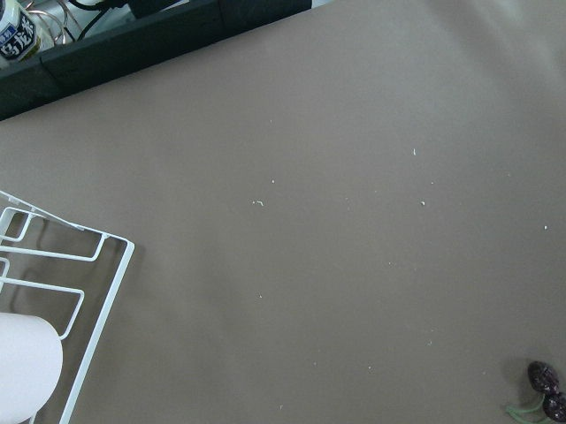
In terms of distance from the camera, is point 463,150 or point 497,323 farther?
point 463,150

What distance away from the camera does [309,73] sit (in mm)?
448

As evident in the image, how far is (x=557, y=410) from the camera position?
34.0cm

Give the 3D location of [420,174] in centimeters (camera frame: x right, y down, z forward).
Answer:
(13.7, -4.0, 41.3)

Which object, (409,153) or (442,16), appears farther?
(442,16)

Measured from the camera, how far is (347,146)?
1.389ft

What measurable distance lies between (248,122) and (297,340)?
8.88 inches

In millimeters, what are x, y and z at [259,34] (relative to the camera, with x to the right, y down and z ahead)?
(-27, -203, 464)

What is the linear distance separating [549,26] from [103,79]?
499 millimetres

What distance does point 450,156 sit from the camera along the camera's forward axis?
0.42 meters

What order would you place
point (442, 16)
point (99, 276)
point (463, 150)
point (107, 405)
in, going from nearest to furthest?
point (107, 405) → point (99, 276) → point (463, 150) → point (442, 16)

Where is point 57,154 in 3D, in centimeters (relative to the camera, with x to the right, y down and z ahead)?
(-23.6, -6.3, 42.9)

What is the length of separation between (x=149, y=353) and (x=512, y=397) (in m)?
0.32

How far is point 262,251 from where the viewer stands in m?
0.40

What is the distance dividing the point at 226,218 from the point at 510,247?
0.27 metres

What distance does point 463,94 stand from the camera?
43.6 centimetres

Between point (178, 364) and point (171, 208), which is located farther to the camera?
point (171, 208)

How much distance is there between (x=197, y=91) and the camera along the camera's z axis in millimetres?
446

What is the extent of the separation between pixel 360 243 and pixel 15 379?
28.9 centimetres

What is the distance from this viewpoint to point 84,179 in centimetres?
42.0

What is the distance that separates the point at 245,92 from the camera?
1.456ft

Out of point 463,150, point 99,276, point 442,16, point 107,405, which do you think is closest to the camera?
point 107,405

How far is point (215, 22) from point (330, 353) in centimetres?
35.8
